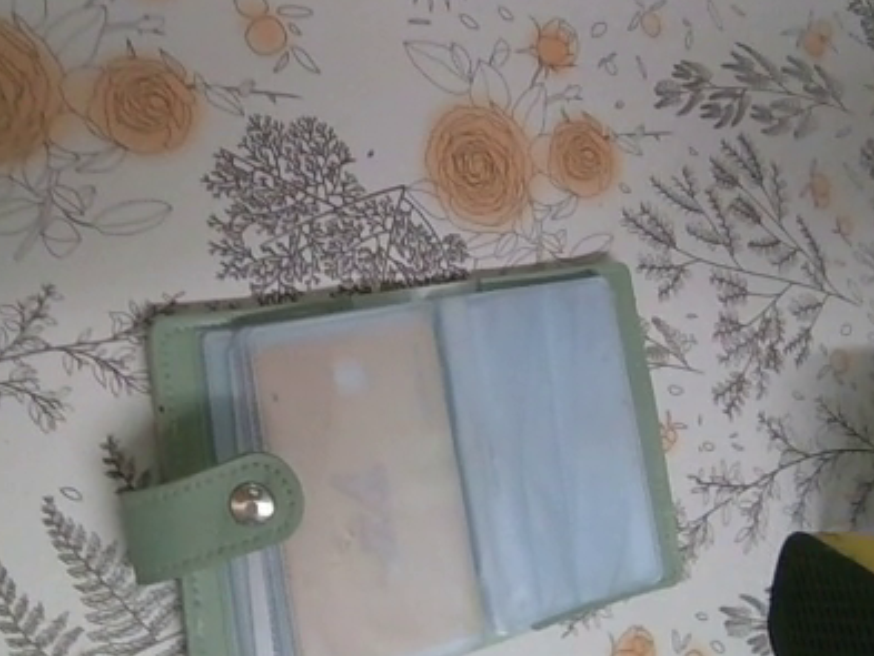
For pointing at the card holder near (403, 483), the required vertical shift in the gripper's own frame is down.
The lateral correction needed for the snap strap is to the left.
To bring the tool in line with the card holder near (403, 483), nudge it right.
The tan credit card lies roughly 0.140m from the fingertips.
